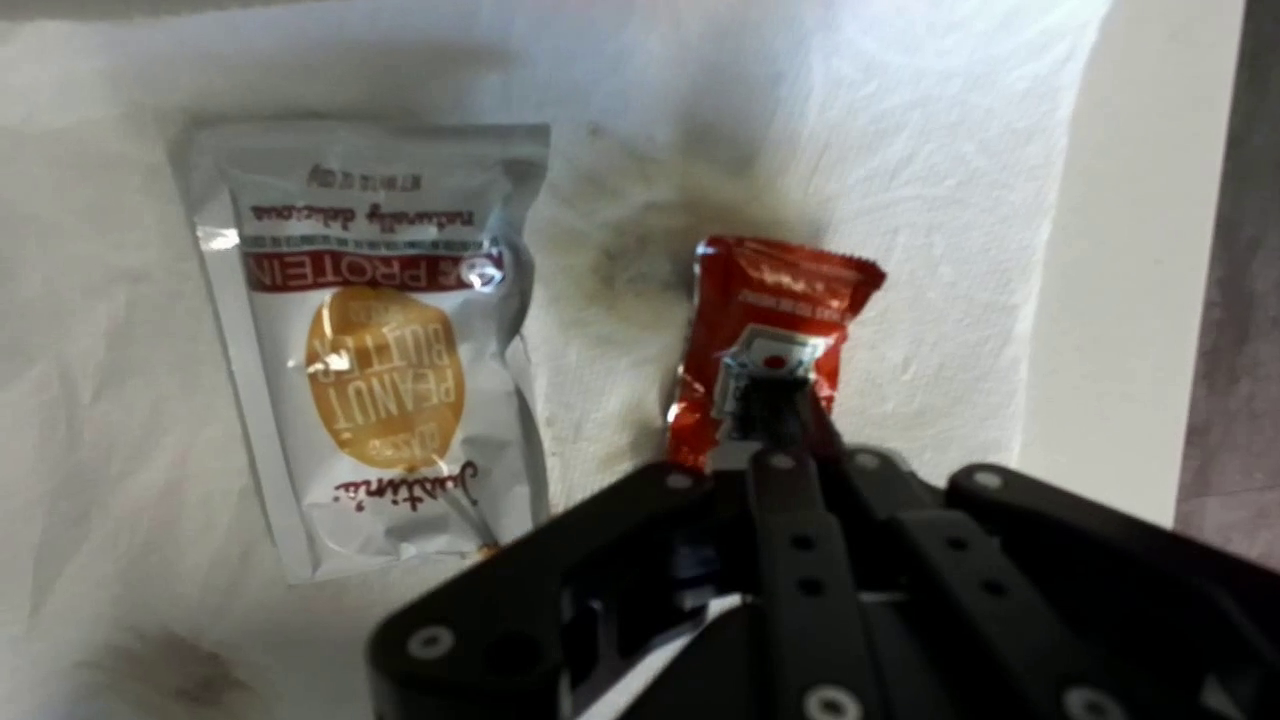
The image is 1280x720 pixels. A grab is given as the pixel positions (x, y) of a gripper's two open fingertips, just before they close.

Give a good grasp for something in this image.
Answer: [[207, 388], [573, 329]]

